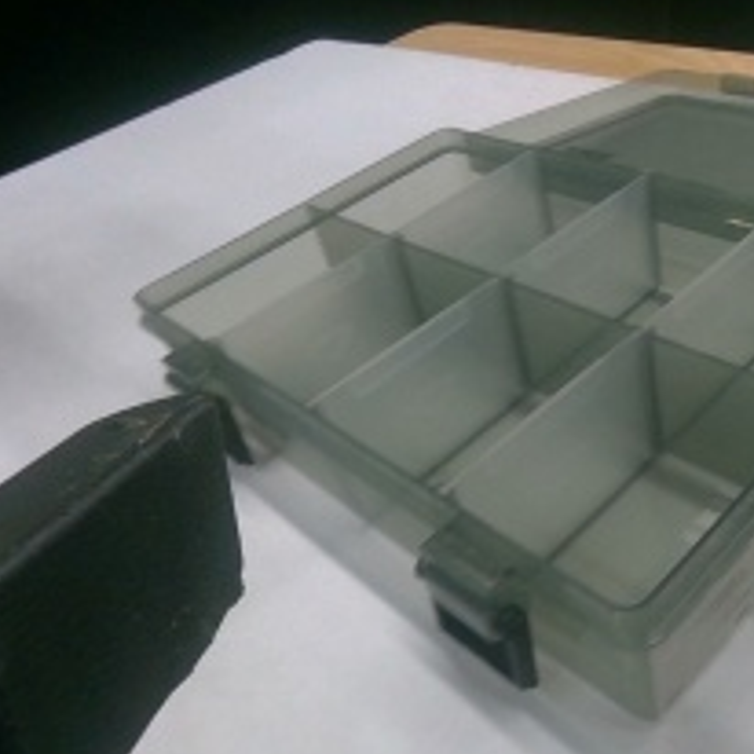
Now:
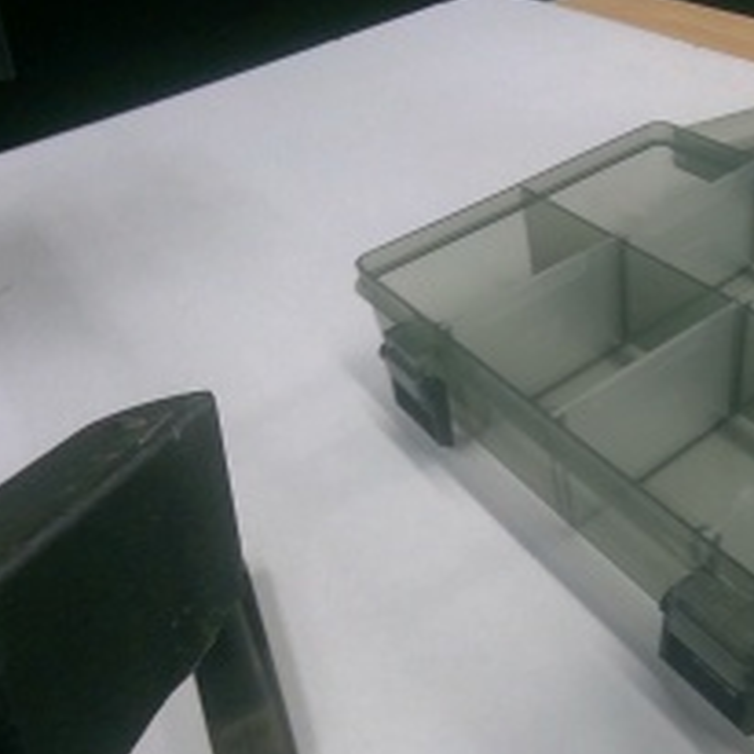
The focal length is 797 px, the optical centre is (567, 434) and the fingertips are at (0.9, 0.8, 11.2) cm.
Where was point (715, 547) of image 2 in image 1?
[451, 502]
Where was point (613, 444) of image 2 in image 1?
[390, 434]
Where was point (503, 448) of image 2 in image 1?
[300, 458]
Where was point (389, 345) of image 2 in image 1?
[172, 372]
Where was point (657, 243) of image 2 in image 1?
[436, 238]
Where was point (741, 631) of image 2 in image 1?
[479, 579]
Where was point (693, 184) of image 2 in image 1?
[476, 181]
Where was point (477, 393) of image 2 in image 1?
[258, 404]
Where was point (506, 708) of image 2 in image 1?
[294, 706]
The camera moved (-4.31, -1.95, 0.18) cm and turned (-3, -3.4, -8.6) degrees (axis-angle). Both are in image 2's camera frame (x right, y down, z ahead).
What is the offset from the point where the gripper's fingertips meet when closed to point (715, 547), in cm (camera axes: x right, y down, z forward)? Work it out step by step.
In image 1: (451, 502)
Lens distortion: small
Corrected for the turn = (451, 502) rotated by (3, 3.4, 8.6) degrees = (493, 446)
Shift in x = 493 - 715 = -222 px
Pixels from centre = 493 - 567 = -74 px
Depth = (focal length * move right - pixels from centre * move ahead) / shift = (797 * (-4.31) - (-74) * 0.18) / (-222) = (-3435.07 - (-13.32)) / (-222) = -3421.75 / (-222) = 15.4 cm
Right of the camera = (x - centre x) * depth / focal length = (715 - 567) * 15.4 / 797 = 2.9 cm
Down from the camera = (y - centre y) * depth / focal length = (547 - 434) * 15.4 / 797 = 2.2 cm
From the fingertips = (right, down, depth) - fingertips = (2.9, 2.2, 15.4) - (0.9, 0.8, 11.2) = (2.0, 1.4, 4.2) cm
Between the fingers? no
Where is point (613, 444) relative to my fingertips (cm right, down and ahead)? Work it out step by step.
In image 1: (390, 434)
Lens distortion: small
Corrected for the turn = (390, 434) rotated by (3, 3.4, 8.6) degrees = (444, 370)
Shift in x = 444 - 613 = -169 px
Pixels from centre = 444 - 567 = -123 px
Depth = (focal length * move right - pixels from centre * move ahead) / shift = (797 * (-4.31) - (-123) * 0.18) / (-169) = (-3435.07 - (-22.14)) / (-169) = -3412.93 / (-169) = 20.2 cm
Right of the camera = (x - centre x) * depth / focal length = (613 - 567) * 20.2 / 797 = 1.2 cm
Down from the camera = (y - centre y) * depth / focal length = (444 - 434) * 20.2 / 797 = 0.3 cm
From the fingertips = (right, down, depth) - fingertips = (1.2, 0.3, 20.2) - (0.9, 0.8, 11.2) = (0.3, -0.5, 9.0) cm
Between the fingers? no
